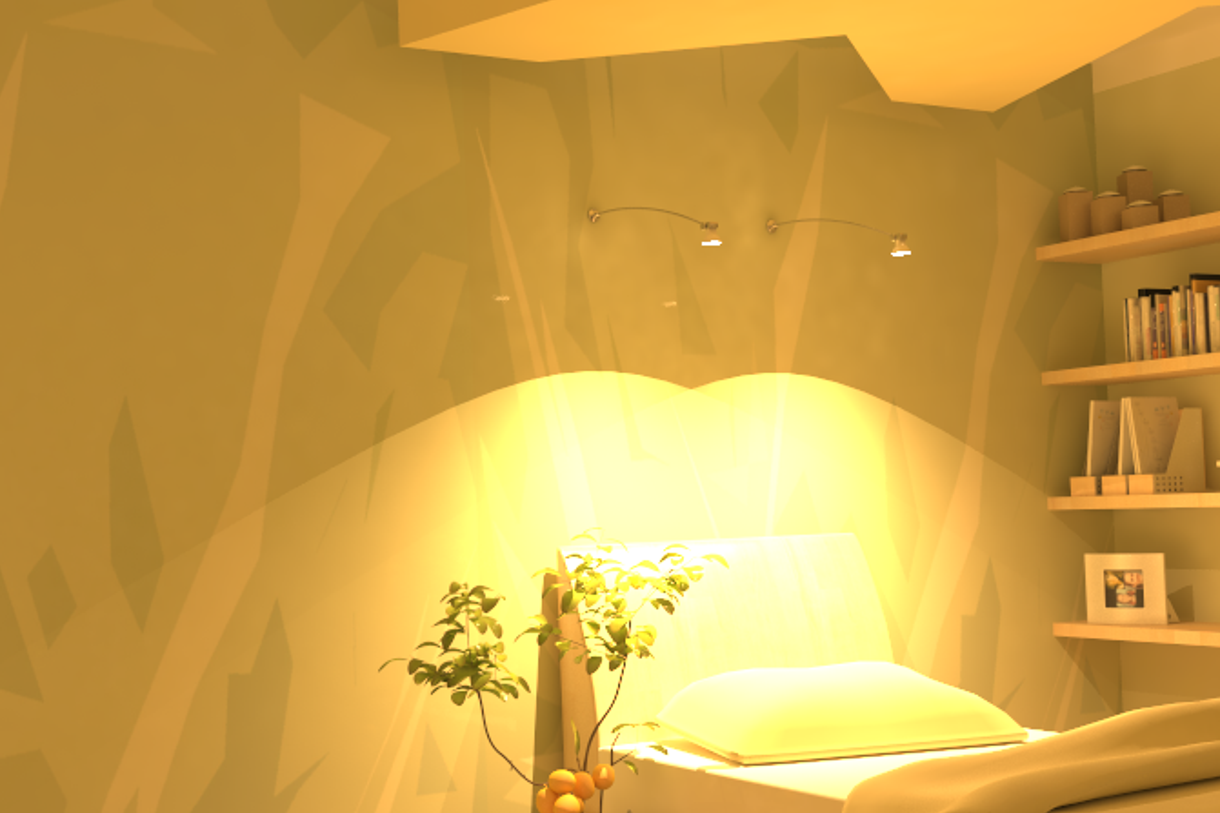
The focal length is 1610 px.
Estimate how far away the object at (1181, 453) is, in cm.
492.5
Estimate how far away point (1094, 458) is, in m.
5.080
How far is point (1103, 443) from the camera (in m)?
5.079
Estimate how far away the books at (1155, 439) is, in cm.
494.4
